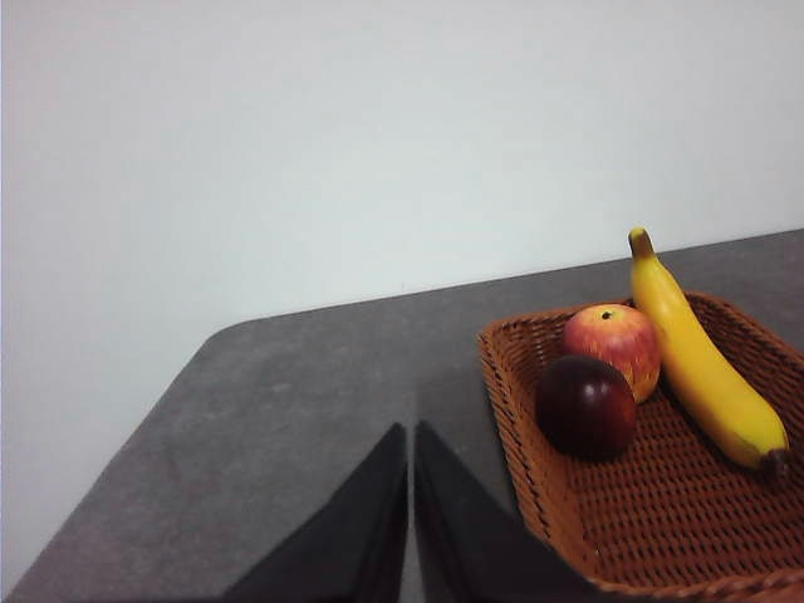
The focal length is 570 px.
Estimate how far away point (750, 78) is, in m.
0.68
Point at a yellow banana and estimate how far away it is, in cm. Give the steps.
Location: (702, 358)
Edge pixels: (667, 381), (716, 346)
Span in the image = sqrt((716 - 667)^2 + (381 - 346)^2) = 60 px
Actual span ≈ 4.0 cm
Depth = focal length * actual span / span in the image = 570 * 4.0 / 60 = 38.0 cm
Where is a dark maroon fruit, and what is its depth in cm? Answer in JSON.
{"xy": [587, 405], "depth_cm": 35.4}
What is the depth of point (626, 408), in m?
0.36
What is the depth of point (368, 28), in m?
0.64
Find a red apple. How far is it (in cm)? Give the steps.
Location: (612, 348)
Edge pixels: (576, 311), (658, 371)
Span in the image = sqrt((658 - 576)^2 + (371 - 311)^2) = 102 px
Actual span ≈ 7.0 cm
Depth = focal length * actual span / span in the image = 570 * 7.0 / 102 = 39.1 cm
